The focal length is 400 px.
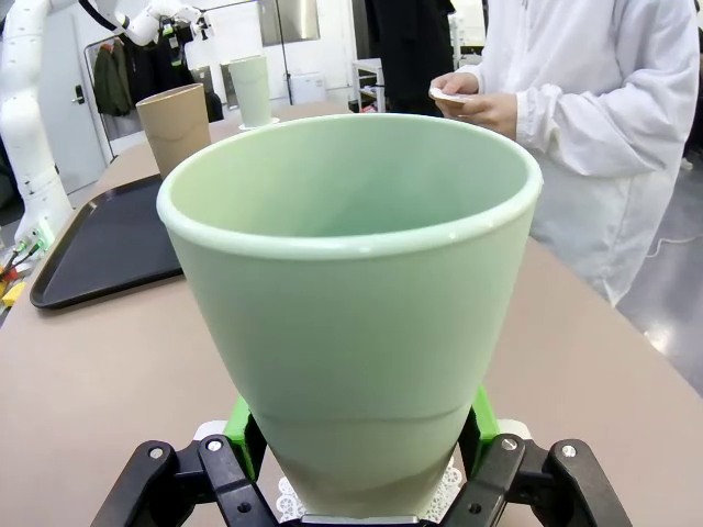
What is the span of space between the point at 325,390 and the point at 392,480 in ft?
0.155

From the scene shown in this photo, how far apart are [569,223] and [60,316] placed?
69.2cm

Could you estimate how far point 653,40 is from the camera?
36.0 cm

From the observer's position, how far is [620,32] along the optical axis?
399 millimetres

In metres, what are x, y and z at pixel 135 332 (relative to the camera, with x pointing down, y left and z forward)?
(0.051, 0.193, 0.310)

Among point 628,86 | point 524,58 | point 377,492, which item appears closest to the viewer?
point 377,492

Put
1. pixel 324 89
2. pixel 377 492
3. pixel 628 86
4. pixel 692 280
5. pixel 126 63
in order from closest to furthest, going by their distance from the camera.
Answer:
pixel 377 492 → pixel 628 86 → pixel 692 280 → pixel 126 63 → pixel 324 89

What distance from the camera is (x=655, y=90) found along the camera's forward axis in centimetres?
38.1

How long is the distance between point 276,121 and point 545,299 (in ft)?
2.473

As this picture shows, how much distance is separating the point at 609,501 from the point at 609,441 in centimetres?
15.7

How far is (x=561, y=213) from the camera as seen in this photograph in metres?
0.559

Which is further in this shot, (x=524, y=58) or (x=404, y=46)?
(x=404, y=46)

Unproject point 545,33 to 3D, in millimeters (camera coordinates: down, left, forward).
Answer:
(-356, -279, 470)

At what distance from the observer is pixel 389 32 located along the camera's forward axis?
1979 mm

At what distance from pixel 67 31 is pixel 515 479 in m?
4.527

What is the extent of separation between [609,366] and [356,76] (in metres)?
3.855

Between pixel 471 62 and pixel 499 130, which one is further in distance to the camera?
pixel 471 62

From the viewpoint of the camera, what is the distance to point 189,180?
86 millimetres

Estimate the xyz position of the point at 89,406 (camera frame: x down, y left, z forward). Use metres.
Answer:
(0.101, 0.202, 0.242)

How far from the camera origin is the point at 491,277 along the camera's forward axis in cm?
6.4

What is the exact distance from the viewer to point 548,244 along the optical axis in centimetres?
60.0

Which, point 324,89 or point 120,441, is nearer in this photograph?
point 120,441

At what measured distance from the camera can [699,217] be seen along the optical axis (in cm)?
206.8
